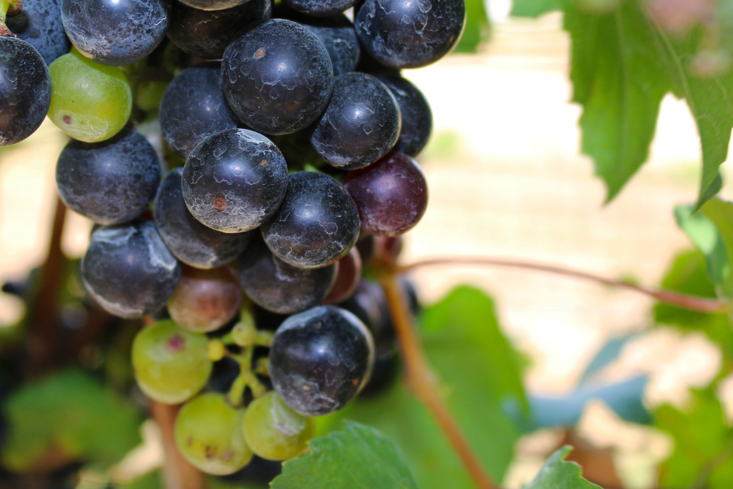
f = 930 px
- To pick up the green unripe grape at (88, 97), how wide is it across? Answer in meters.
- 0.012 m
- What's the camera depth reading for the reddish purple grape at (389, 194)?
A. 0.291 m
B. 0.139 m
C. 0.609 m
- B.
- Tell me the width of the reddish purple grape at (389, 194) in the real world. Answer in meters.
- 0.012 m
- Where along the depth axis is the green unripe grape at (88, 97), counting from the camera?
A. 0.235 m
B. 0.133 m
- B.
